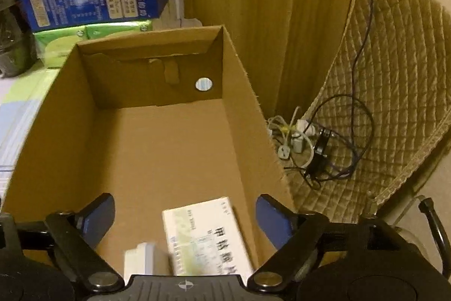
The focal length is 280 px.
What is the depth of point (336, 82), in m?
0.684
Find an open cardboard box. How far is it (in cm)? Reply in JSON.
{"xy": [156, 141], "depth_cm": 39.3}
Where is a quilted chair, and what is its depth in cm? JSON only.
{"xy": [392, 96], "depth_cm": 48.4}
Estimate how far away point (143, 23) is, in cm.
46.9
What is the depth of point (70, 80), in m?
0.340
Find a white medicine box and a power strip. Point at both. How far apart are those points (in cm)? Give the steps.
White medicine box: at (209, 237), depth ≈ 26.1 cm
Power strip: at (302, 138), depth ≈ 74.0 cm
Offset in the image plane ≈ 31.9 cm
Depth offset = 74.0 − 26.1 = 47.9 cm
Straight-line distance = √(offset in the image plane² + depth offset²) = √(31.9² + 47.9²) = 57.6 cm
